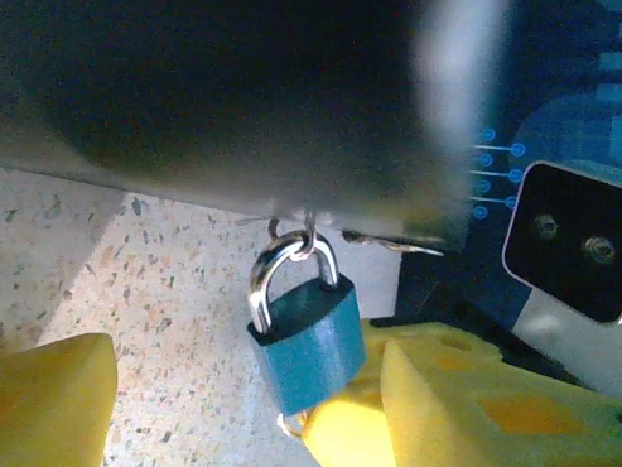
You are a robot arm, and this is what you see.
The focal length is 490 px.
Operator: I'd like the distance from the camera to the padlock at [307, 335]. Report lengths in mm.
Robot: 102 mm from the camera.
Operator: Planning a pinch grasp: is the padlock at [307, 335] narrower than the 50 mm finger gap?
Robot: Yes
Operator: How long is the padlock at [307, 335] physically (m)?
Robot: Probably 0.04 m.
